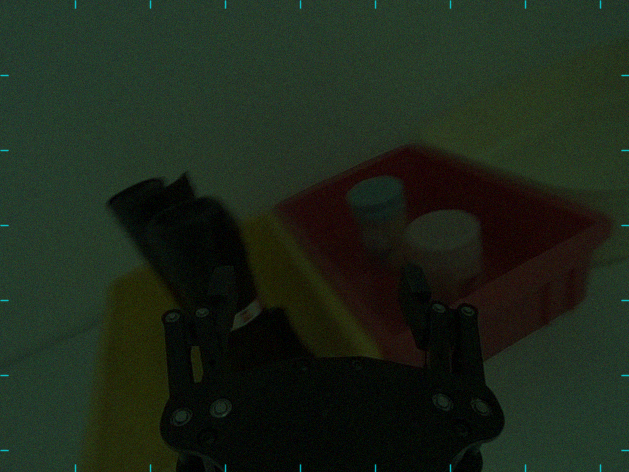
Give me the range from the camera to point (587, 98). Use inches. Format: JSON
{"result_in": 22.3}
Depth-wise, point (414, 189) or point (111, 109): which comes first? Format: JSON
{"result": "point (111, 109)"}
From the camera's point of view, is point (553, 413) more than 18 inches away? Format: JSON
{"result": false}
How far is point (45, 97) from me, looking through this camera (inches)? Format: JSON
{"result_in": 13.4}
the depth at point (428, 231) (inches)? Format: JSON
{"result_in": 13.0}
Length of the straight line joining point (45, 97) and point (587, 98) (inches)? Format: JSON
{"result_in": 27.0}
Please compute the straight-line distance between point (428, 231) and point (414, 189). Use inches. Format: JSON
{"result_in": 6.8}
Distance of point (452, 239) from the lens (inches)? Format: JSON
{"result_in": 12.3}
